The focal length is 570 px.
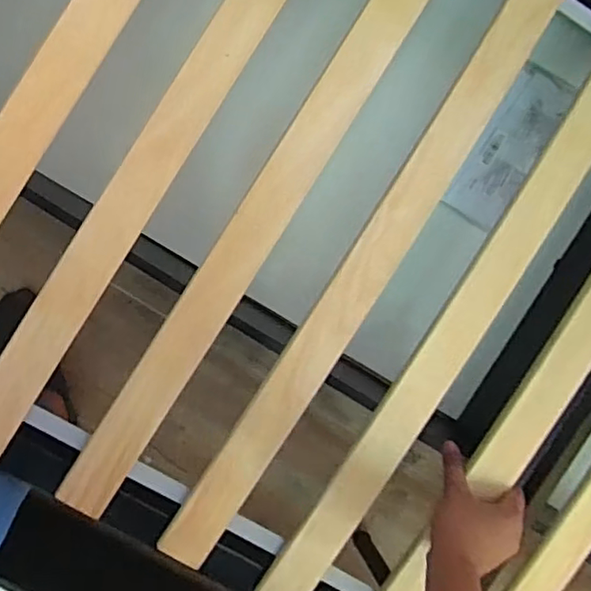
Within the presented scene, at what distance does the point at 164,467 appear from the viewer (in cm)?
88.6

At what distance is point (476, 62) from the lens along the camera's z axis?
0.539 meters

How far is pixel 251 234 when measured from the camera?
1.789 feet

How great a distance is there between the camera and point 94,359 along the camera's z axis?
808 millimetres

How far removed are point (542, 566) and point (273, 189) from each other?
53.3cm

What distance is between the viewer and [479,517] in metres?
0.607

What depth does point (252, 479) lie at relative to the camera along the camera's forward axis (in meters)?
0.599

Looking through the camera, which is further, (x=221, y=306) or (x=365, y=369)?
(x=365, y=369)

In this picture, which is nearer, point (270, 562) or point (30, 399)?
point (30, 399)

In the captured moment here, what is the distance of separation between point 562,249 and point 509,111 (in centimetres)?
22.0

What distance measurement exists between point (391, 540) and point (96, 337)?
1.777 feet

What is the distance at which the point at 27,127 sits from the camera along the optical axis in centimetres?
47.0

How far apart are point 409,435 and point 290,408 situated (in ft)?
0.409

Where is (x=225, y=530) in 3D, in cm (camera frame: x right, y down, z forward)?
(-7.5, 23.3, 62.4)

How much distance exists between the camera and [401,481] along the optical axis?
0.970m

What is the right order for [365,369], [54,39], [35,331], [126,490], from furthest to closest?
[365,369]
[126,490]
[35,331]
[54,39]

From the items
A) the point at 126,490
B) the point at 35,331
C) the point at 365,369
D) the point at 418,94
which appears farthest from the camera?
the point at 365,369

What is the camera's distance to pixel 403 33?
20.52 inches

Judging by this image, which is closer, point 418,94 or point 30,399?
point 30,399

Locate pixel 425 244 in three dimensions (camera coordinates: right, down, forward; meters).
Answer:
(0.184, -0.077, 0.844)

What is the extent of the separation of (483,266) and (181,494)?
1.250 ft

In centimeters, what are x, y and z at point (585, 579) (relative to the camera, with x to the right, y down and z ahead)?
(36.7, 35.4, 85.0)

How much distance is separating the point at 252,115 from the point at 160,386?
15.31 inches
